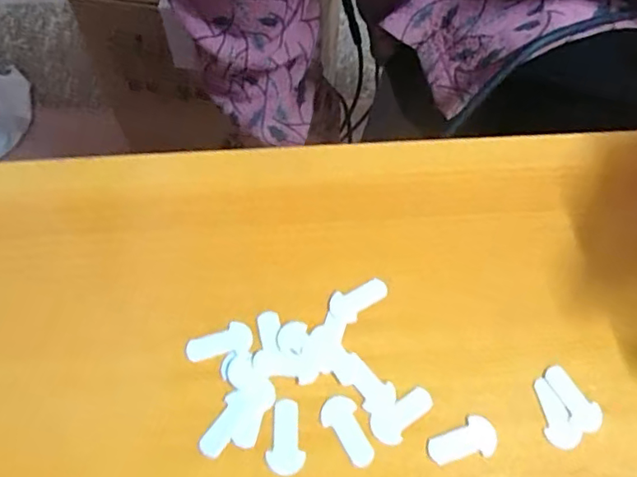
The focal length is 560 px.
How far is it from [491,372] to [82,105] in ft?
2.787

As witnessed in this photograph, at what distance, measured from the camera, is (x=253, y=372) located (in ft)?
0.457

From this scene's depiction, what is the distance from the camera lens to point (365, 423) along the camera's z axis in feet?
0.441

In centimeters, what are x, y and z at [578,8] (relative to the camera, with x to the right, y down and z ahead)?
(12.9, -11.4, 27.7)

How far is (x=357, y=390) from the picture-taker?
0.453 feet

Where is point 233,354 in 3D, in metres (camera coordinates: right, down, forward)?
(-0.022, 0.029, 0.142)

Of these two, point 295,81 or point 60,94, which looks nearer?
point 295,81

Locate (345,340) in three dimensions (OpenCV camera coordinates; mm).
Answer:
(7, 26, 144)

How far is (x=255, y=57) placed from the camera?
0.333 meters

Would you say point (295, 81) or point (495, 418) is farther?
point (295, 81)

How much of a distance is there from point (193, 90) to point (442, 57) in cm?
36.7

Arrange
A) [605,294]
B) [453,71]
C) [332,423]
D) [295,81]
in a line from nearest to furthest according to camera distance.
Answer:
1. [332,423]
2. [605,294]
3. [453,71]
4. [295,81]

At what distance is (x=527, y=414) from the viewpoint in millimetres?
137

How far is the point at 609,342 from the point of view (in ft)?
0.484

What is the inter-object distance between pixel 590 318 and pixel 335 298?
2.73 inches

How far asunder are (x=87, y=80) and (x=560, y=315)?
34.84 inches

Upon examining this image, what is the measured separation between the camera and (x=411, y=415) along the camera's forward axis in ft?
0.444

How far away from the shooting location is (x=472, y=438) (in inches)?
5.23

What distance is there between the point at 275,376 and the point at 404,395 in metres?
0.032

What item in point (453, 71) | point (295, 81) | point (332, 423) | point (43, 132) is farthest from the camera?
point (43, 132)

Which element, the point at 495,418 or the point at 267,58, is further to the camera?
the point at 267,58

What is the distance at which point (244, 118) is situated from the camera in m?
0.389
